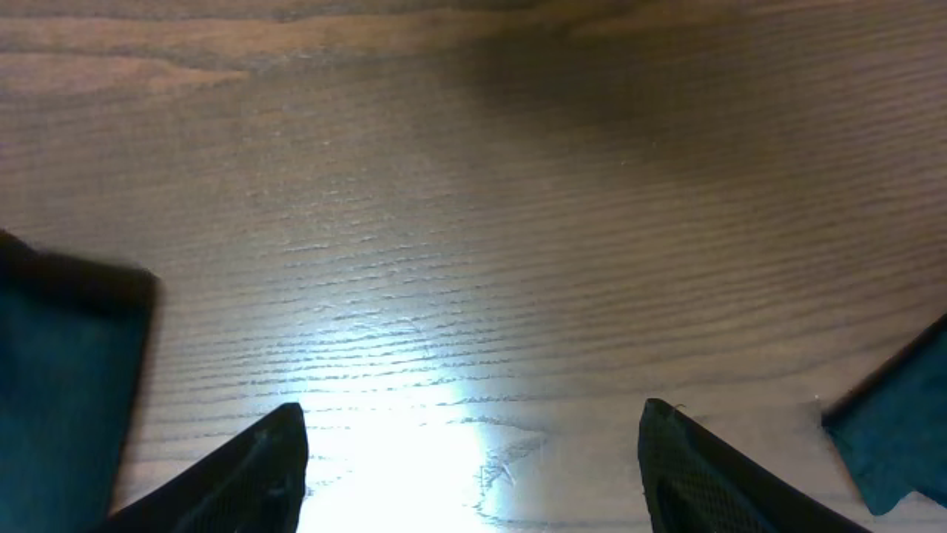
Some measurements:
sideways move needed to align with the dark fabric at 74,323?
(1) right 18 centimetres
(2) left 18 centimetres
2

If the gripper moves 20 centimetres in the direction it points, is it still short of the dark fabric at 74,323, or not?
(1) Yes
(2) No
2

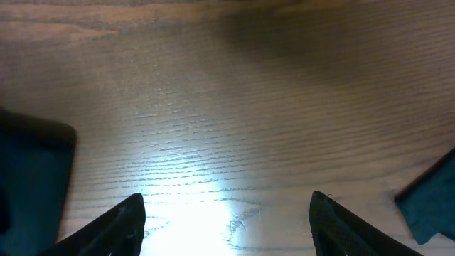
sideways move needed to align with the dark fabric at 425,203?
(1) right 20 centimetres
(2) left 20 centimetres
1

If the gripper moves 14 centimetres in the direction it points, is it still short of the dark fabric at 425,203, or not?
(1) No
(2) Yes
1

